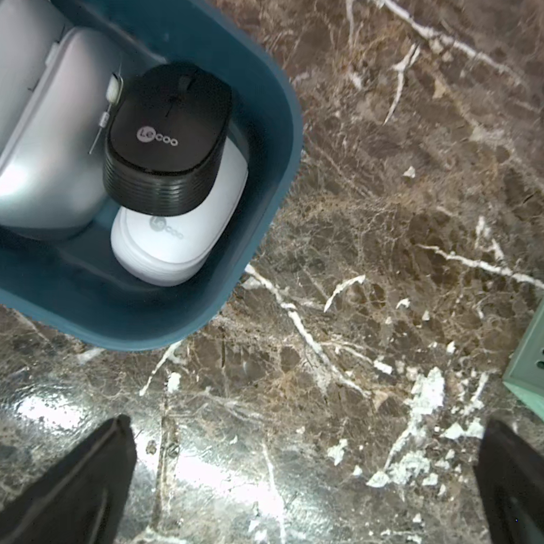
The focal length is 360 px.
Prompt: Sideways, where's the black mouse at (x=168, y=131) compared to the fingertips in inches? Use a full sentence.
Response: The left-right offset of the black mouse at (x=168, y=131) with respect to the end effector is 2.9 inches left.

Prompt: The storage box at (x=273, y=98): nearer than 3 inches to the end effector's fingertips? Answer yes or no.
Response: no

Prompt: fingers to the white mouse at (x=178, y=247) how far
Give it in inches. Reply in plain English.
Response: Straight-line range from the fingertips to the white mouse at (x=178, y=247): 5.8 inches.

Prompt: Estimate how much forward motion is left before the fingertips draw level with the black mouse at (x=168, y=131). Give it in inches. Use a full sentence.
Response: For the fingertips to be even with the black mouse at (x=168, y=131), the arm must advance 5.3 inches.

Prompt: How far is the black mouse at (x=168, y=131) displaced vertically from the end effector's aim, in the end effector frame in inches? Use a full sentence.
Response: According to the wrist camera, the black mouse at (x=168, y=131) sits relative to the claw's center line at 1.8 inches up.

